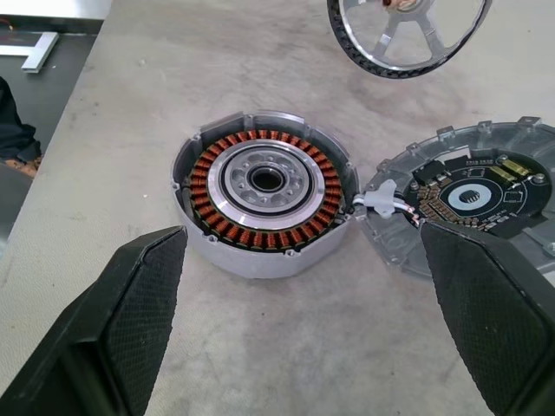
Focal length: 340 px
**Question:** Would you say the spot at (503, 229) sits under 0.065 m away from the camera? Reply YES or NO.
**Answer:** NO

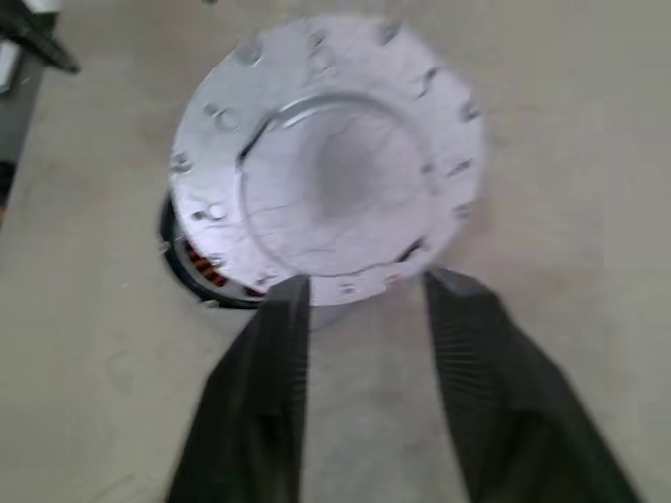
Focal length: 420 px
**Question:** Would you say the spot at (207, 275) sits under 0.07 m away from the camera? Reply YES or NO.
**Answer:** NO

